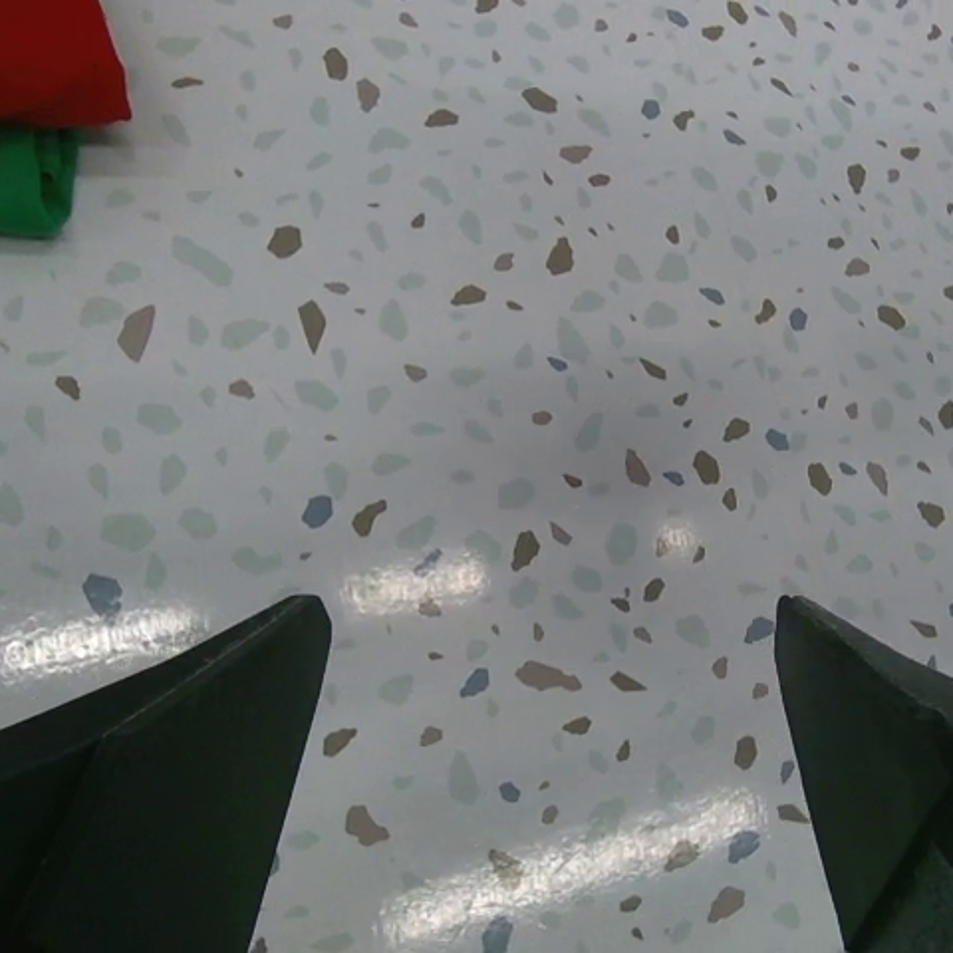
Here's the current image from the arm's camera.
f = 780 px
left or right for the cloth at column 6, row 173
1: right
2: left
2
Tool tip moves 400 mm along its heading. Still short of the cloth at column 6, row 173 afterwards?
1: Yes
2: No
2
